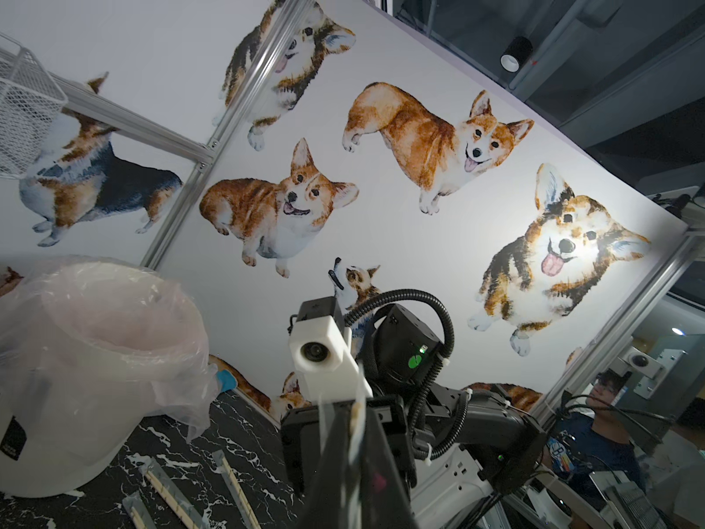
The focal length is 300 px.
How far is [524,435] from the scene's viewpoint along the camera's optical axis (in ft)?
1.417

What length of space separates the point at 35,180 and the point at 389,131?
0.685 meters

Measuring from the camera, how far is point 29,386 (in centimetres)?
31.7

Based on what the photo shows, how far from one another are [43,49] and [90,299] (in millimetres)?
327

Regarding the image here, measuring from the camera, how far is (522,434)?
43.2 centimetres

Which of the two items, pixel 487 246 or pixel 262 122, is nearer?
pixel 487 246

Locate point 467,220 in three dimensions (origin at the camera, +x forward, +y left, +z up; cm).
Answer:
(71.0, -27.9, 10.1)

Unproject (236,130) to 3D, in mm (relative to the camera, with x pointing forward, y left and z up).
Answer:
(782, 306, 334)

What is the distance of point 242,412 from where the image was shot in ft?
2.342

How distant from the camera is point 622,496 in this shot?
0.540 m

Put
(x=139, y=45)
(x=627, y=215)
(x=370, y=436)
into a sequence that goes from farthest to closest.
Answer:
(x=627, y=215)
(x=139, y=45)
(x=370, y=436)

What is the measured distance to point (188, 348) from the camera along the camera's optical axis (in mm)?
406

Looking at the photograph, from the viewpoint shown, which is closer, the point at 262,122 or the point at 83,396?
the point at 83,396

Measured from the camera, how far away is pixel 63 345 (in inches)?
12.77

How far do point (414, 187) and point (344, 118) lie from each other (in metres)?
0.240

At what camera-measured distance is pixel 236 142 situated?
2.576ft

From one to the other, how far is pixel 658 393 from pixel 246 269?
93.1 cm

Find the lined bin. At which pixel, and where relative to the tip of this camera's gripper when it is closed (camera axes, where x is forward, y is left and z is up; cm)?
[79,366], offset (23.3, 29.9, -5.5)
